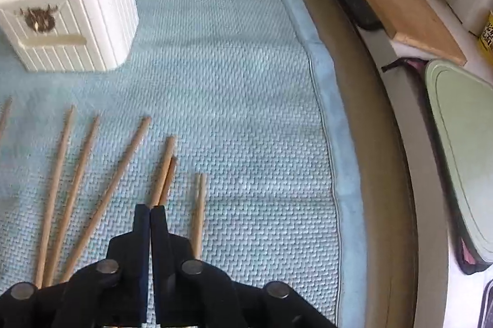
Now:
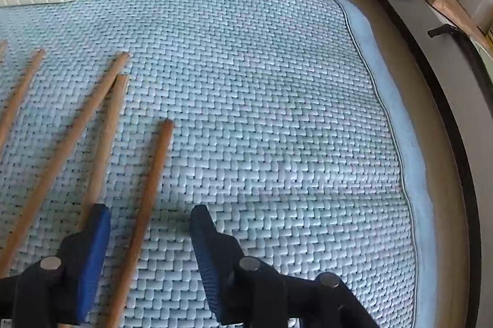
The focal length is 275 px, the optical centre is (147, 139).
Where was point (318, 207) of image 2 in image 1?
[258, 204]
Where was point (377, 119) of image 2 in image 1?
[318, 145]
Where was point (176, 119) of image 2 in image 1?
[178, 155]
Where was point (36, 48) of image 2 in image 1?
[94, 110]
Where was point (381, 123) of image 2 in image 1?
[321, 148]
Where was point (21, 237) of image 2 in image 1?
[97, 220]
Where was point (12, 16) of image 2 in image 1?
[71, 81]
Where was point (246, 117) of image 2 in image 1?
[218, 152]
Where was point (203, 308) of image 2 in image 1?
hidden
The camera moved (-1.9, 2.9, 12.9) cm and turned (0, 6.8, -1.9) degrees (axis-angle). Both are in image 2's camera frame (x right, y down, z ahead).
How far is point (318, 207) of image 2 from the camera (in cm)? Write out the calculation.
Same point in image 1: (258, 204)
Lens distortion: too large to triangulate
Estimated depth ≈ 12.7 cm
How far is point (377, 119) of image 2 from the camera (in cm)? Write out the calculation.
Same point in image 1: (318, 145)
Lens distortion: too large to triangulate
Estimated depth ≈ 15.5 cm
